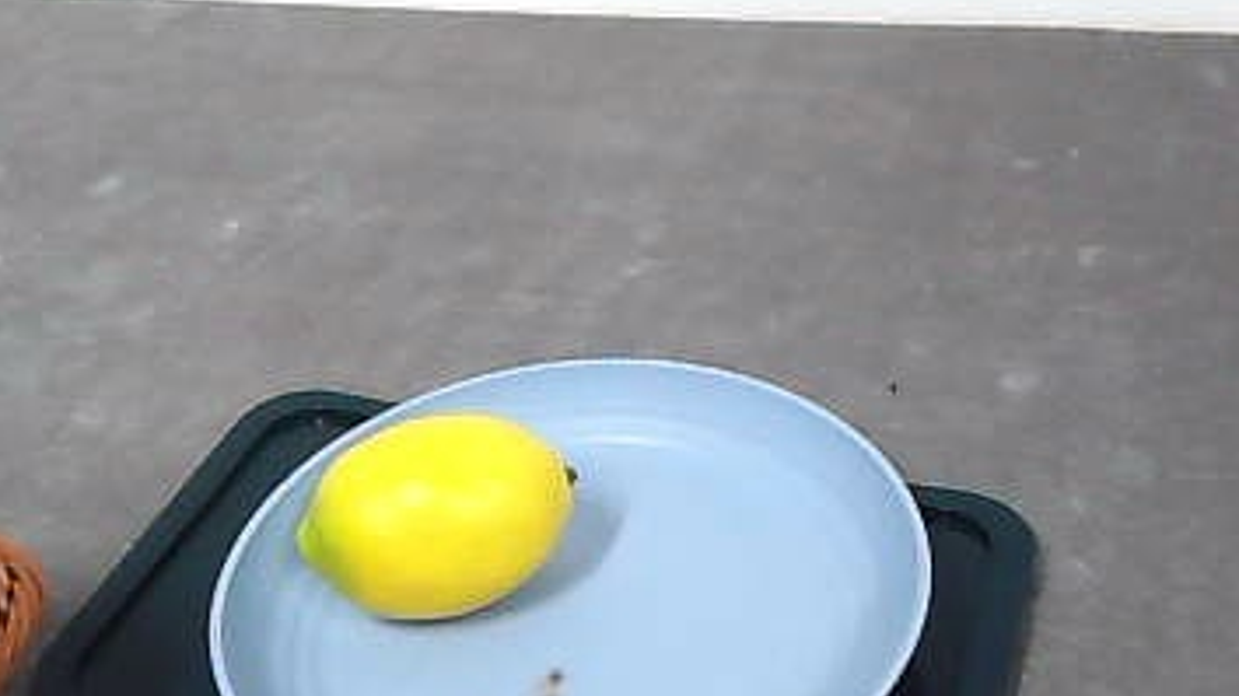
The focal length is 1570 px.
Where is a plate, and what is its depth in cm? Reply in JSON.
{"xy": [726, 606], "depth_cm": 44.8}
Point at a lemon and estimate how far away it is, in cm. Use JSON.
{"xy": [439, 512], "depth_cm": 43.1}
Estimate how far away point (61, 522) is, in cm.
53.1
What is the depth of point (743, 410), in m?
0.492
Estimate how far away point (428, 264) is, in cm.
63.3
